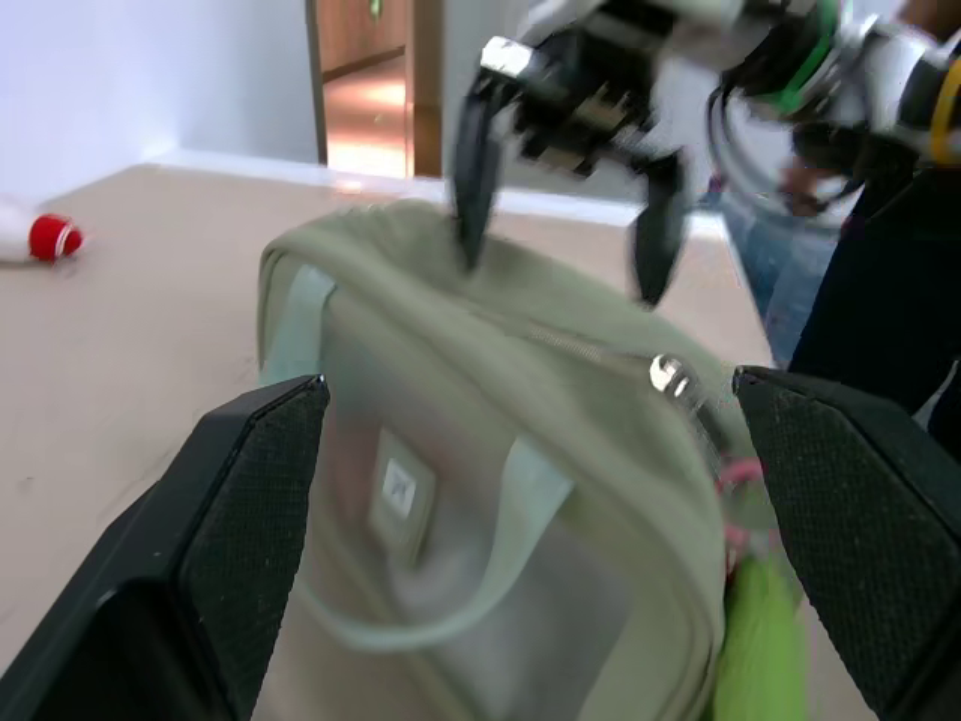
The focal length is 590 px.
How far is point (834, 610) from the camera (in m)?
0.07
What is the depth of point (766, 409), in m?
0.09
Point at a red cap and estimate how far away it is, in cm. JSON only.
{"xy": [54, 239], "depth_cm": 52.3}
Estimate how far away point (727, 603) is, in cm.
16.9
